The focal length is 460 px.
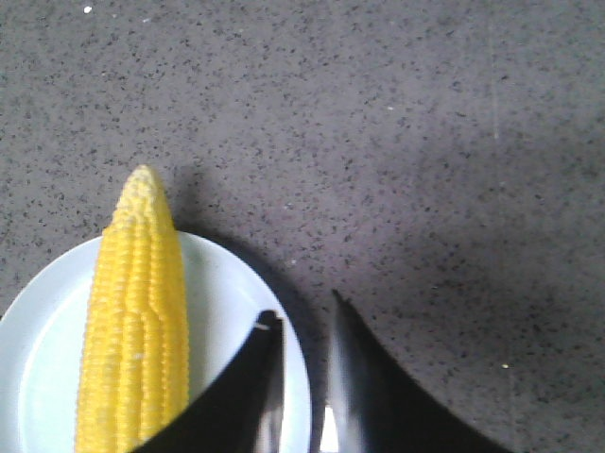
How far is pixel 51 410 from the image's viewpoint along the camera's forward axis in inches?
10.10

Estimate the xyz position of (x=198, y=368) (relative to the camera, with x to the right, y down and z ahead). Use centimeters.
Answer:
(-5.3, 8.1, 24.8)

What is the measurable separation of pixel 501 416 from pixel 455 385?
0.02 metres

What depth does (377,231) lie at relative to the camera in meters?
0.24

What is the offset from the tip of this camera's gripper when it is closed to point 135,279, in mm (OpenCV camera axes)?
(-77, -3, 95)

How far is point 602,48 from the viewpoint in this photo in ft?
0.79

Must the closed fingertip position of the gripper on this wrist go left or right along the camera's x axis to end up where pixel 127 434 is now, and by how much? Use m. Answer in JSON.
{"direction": "left", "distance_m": 0.073}

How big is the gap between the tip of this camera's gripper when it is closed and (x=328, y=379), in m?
0.13

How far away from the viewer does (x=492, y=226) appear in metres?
0.23

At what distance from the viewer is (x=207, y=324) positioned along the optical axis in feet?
0.83

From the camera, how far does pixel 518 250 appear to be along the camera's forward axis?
22.8 cm

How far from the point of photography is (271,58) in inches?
10.99

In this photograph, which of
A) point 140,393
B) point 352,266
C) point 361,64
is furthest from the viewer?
point 361,64

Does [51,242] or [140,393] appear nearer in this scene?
[140,393]

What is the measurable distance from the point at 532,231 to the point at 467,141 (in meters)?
0.06

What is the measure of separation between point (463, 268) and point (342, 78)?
12.4cm

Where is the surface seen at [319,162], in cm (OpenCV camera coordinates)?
(1.1, -3.0, 25.9)

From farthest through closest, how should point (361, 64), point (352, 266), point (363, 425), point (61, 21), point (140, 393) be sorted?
point (61, 21)
point (361, 64)
point (352, 266)
point (140, 393)
point (363, 425)

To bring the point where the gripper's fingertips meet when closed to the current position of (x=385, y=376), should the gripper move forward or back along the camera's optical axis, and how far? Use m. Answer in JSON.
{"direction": "back", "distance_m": 0.036}

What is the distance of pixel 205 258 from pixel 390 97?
0.438 feet

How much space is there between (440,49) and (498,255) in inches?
4.60

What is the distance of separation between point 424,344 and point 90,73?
0.859 ft

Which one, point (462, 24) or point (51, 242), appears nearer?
point (462, 24)

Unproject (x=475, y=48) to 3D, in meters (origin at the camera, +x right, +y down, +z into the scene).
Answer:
(0.096, -0.091, 0.255)

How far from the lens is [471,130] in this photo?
0.25 metres

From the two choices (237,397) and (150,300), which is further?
(150,300)

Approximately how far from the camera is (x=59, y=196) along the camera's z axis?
0.29m
